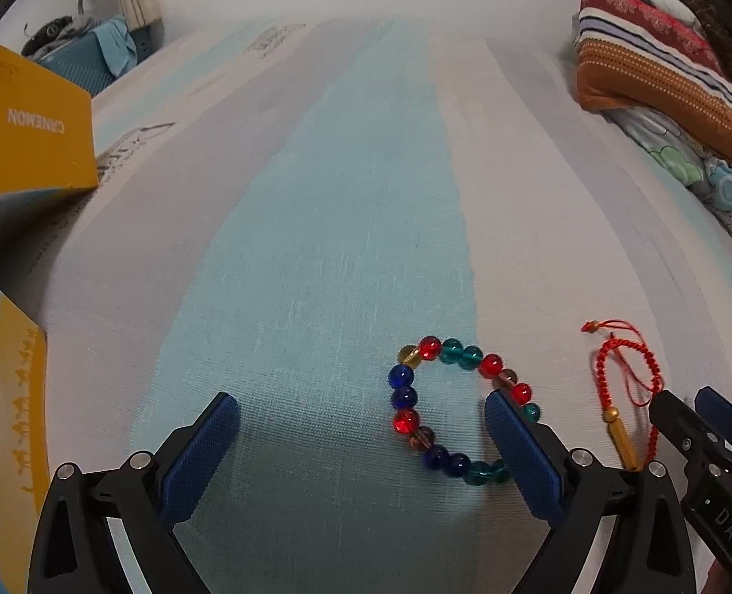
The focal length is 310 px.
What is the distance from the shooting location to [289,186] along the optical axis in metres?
0.196

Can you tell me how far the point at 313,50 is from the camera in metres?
0.467

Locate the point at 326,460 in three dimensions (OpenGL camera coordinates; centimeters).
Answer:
(-1.4, -6.1, -10.3)

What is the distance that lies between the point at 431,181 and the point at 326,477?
0.193 meters

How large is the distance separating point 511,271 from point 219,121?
0.325m

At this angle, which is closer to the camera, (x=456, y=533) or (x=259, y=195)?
(x=456, y=533)

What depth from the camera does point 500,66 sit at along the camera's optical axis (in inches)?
18.74

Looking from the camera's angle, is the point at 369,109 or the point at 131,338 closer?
the point at 131,338

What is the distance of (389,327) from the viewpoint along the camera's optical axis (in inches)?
5.38

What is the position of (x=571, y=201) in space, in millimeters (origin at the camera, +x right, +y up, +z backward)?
(177, 85, -216)

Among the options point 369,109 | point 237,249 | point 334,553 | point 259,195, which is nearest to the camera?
point 334,553

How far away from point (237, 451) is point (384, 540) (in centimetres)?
6.5

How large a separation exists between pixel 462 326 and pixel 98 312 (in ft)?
0.665

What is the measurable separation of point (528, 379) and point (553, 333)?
32 millimetres

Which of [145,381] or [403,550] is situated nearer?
[403,550]

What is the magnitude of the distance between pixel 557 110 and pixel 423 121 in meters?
0.329

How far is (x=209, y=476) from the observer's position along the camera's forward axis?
77 mm

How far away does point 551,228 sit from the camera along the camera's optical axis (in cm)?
18.8

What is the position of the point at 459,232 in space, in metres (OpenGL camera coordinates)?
(0.055, 0.038, -0.176)

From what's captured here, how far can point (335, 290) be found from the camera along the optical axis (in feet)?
0.482

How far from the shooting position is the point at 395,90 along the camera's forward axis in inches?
12.95

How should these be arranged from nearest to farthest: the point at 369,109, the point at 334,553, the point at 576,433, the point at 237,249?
the point at 334,553
the point at 576,433
the point at 237,249
the point at 369,109

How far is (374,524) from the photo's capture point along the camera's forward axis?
0.090 metres
